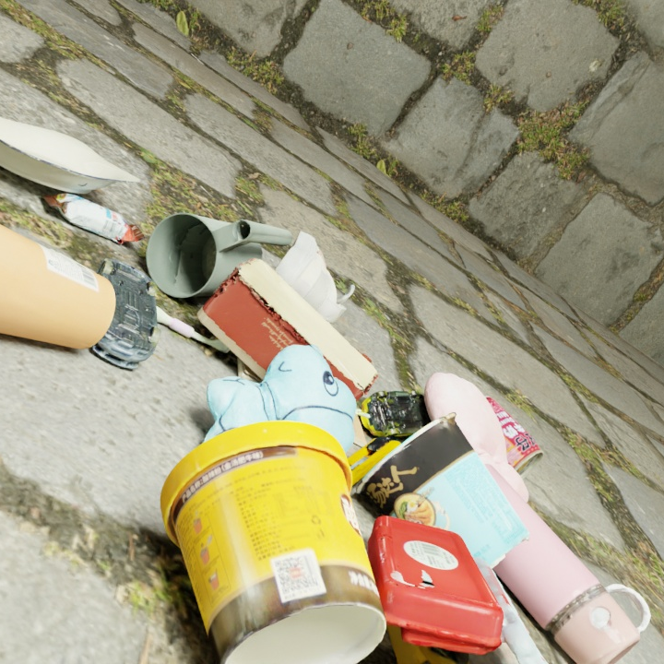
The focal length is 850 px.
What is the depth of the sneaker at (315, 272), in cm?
95.7
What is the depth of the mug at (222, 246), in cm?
86.7
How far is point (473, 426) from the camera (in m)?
0.880
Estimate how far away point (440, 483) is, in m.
0.660
